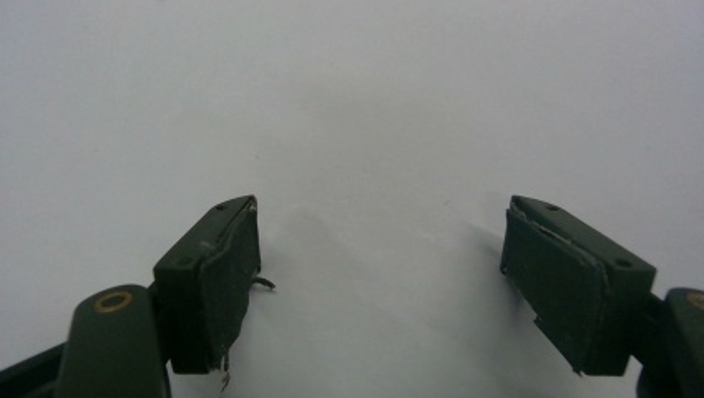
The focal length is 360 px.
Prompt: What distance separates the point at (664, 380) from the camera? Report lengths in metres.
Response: 0.058 metres.

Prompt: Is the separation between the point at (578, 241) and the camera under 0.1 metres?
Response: Yep.

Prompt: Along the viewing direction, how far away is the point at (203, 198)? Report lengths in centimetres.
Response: 12.4 centimetres.

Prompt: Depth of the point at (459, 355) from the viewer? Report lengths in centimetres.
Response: 10.1 centimetres.

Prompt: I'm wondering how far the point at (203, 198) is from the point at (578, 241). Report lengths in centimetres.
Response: 11.0 centimetres.

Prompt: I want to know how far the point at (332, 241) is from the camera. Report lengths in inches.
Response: 4.6 inches.

